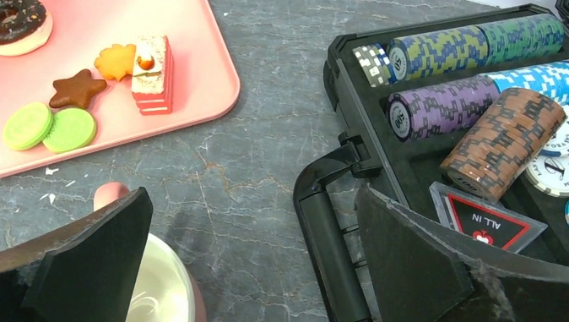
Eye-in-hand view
Query: Which of these two is further from the camera: the point at (248, 173), the point at (472, 198)?
Result: The point at (248, 173)
Query: Which of these two is further from the camera: the point at (159, 261), the point at (481, 286)?
Result: The point at (159, 261)
Query: Which of these two is further from the camera: the point at (78, 257), the point at (60, 11)?
Result: The point at (60, 11)
Query: How far from the camera would you say the point at (448, 97) is? Round it.
Result: Around 26 cm
